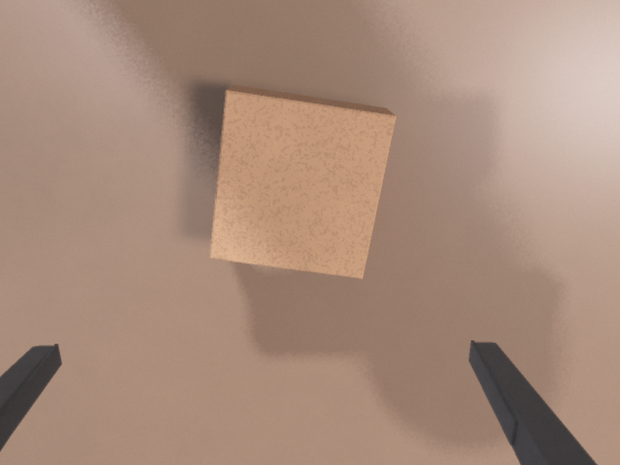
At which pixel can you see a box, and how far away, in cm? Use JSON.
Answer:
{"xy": [298, 180], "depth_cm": 23.9}

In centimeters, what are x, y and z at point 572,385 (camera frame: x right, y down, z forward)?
(15.1, 8.8, 31.4)

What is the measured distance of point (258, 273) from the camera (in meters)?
0.285

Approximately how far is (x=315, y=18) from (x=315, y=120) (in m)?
0.050

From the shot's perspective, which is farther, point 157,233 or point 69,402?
point 69,402

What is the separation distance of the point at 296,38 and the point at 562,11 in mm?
119

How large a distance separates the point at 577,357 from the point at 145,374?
24.3 cm

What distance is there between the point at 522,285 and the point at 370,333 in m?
0.085

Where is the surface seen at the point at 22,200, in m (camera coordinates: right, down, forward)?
(-0.143, -0.016, 0.268)

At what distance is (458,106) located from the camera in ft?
0.845

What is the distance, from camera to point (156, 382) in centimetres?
30.6

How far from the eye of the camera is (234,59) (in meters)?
0.248

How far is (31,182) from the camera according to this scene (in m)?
0.265

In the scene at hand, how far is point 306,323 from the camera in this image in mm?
295

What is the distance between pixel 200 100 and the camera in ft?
0.832

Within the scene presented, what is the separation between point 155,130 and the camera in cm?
25.8

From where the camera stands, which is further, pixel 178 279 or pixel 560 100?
pixel 178 279
